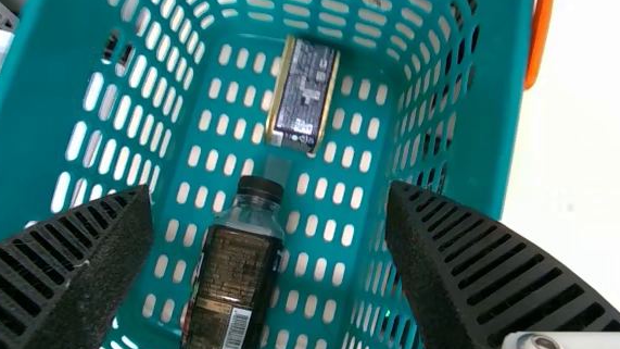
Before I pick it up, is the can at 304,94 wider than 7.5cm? No
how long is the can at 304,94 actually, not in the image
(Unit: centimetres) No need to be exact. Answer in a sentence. I'd say 10cm.
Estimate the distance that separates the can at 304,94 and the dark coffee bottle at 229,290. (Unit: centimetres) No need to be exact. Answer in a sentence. It comes to 18cm.
